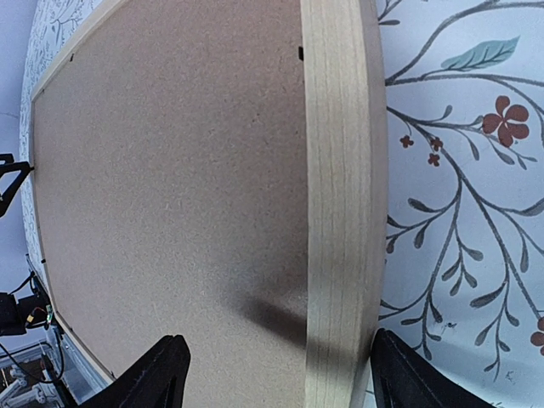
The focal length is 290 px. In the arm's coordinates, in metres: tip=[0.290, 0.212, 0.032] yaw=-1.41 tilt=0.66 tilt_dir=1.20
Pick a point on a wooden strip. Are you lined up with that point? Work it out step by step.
Wooden strip: pixel (346, 125)
Spot straight below the gripper: (301, 329)
Error right in the picture ≈ 0.020 m
Error up in the picture ≈ 0.076 m
Picture right, in the arm's axes = (cos(yaw), sin(yaw)) = (cos(-1.41), sin(-1.41)) = (0.160, -0.987)
Picture up, in the arm's axes = (-sin(yaw), cos(yaw)) = (0.987, 0.160)
Move = error right * picture right + error up * picture up = 0.020 * (0.160, -0.987) + 0.076 * (0.987, 0.160) = (0.078, -0.008) m
Goal = tip + move = (0.290, 0.212) + (0.078, -0.008) = (0.368, 0.204) m
Length of the move = sqrt(0.078^2 + (-0.008)^2) = 0.078 m
Lined up (within 0.02 m)? 0.078 >= 0.02, so no
